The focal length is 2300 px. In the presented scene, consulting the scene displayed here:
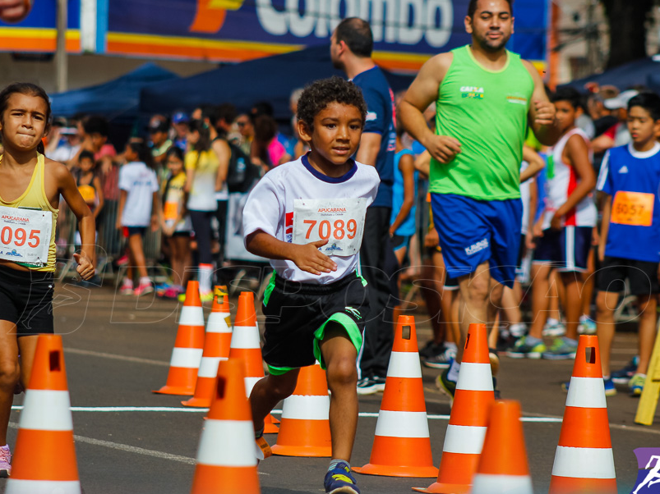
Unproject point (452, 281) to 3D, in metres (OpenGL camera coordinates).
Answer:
(0.73, -0.21, -13.77)

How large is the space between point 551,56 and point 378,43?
51.0 ft

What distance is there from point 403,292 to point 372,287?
588 inches

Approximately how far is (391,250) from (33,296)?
817cm

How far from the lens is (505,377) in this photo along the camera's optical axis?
17.9 m

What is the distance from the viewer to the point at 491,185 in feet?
44.6

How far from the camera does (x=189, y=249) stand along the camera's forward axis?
1167 inches

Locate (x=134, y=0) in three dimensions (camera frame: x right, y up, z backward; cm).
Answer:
(-443, 559, -5199)

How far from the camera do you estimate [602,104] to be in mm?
29833

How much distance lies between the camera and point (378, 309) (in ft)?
51.7

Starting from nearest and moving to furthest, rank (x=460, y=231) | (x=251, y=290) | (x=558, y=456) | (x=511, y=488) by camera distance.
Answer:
(x=511, y=488) → (x=558, y=456) → (x=460, y=231) → (x=251, y=290)

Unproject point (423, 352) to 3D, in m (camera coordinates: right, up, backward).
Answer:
(0.81, -0.91, -19.84)

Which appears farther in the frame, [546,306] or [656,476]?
[546,306]

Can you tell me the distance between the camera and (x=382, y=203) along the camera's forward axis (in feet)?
50.5

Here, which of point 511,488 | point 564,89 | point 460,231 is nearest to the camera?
point 511,488

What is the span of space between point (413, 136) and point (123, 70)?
44.1m

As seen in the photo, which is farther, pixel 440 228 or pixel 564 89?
pixel 564 89

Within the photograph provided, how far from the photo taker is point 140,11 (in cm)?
5223

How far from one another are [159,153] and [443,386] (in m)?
20.0

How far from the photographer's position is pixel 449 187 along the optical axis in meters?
13.7

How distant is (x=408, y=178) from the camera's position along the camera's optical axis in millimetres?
19740

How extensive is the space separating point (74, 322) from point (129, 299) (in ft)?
20.3

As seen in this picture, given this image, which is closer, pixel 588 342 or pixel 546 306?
pixel 588 342
